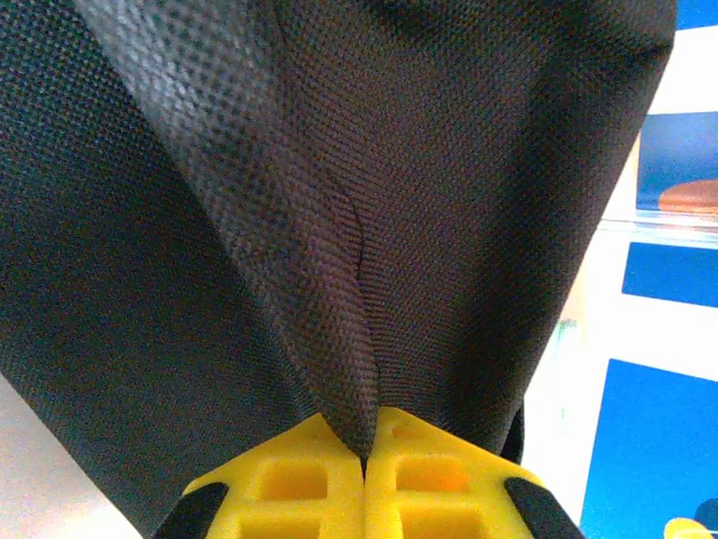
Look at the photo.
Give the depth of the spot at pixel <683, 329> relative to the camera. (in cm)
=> 68.4 cm.
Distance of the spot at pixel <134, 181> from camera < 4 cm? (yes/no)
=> No.
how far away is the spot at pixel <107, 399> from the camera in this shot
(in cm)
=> 10.9 cm.
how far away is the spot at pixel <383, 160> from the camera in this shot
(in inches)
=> 3.8 in.
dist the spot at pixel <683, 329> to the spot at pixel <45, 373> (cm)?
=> 82.6 cm.
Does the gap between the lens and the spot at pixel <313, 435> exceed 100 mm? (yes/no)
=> No.
